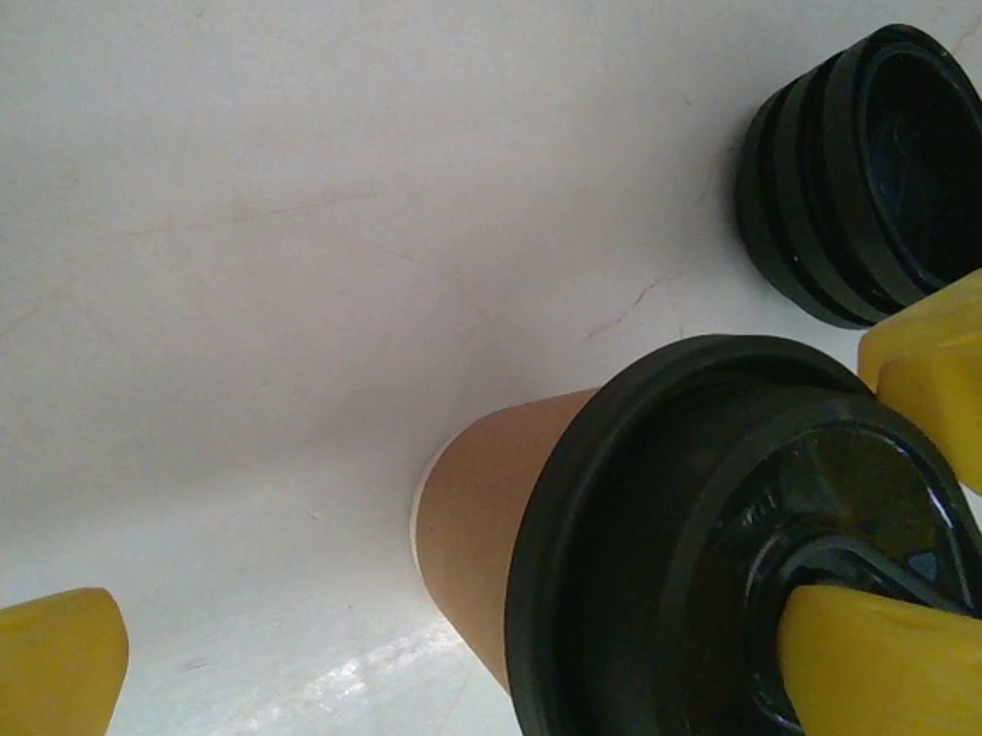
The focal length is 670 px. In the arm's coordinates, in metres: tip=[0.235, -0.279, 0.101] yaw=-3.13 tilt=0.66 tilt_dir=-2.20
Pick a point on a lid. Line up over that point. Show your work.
Lid: pixel (693, 562)
Going straight down, the gripper lands at: (315, 532)
Offset right in the picture ≈ 0.025 m
Offset up in the picture ≈ 0.010 m (measured in the arm's xy plane; from this camera angle, the point appears below the landing spot)
Picture right, in the arm's axes = (cos(yaw), sin(yaw)) = (cos(-3.13), sin(-3.13)) = (-1.000, -0.012)
Picture up, in the arm's axes = (-sin(yaw), cos(yaw)) = (0.012, -1.000)
Move = offset right × picture right + offset up × picture up = 0.025 × (-1.000, -0.012) + 0.010 × (0.012, -1.000) = (-0.025, -0.010) m
New position = tip + move = (0.235, -0.279) + (-0.025, -0.010) = (0.210, -0.289) m
Length of the move = √((-0.025)² + (-0.010)²) = 0.027 m
Lined up already (within 0.02 m)? 0.027 ≥ 0.02, so no
